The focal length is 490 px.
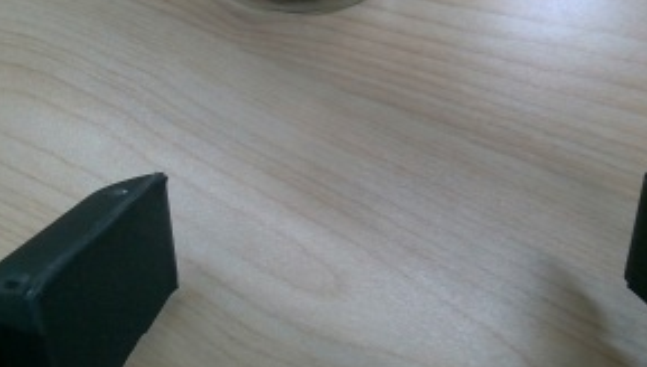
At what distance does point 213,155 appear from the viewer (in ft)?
0.389

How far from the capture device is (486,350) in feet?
0.318

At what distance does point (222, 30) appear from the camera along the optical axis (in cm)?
13.8

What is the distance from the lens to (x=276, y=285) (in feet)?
0.340

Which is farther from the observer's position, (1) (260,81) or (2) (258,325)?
(1) (260,81)

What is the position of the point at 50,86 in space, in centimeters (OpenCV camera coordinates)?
(-7.0, -2.5, 12.8)

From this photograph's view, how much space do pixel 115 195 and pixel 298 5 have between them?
0.086 meters

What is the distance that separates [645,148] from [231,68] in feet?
0.363

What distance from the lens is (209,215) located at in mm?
111

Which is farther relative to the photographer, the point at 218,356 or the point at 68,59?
the point at 68,59

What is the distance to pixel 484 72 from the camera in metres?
0.131

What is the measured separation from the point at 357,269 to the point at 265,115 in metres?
0.046

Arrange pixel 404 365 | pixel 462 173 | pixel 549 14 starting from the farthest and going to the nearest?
pixel 549 14 > pixel 462 173 > pixel 404 365

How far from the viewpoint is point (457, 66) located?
0.132m

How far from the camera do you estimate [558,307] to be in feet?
0.330

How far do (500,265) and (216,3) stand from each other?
10.7 cm

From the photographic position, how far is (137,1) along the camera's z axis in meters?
0.143

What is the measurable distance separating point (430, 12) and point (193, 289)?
10.2cm

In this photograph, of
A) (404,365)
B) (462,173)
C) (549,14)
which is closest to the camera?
(404,365)

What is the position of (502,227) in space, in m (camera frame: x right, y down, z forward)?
(0.041, 0.010, 0.109)

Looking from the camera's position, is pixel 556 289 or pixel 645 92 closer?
pixel 556 289

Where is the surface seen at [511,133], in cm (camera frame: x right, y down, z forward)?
(4.8, -1.3, 12.2)

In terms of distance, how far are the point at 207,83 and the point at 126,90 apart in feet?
0.066
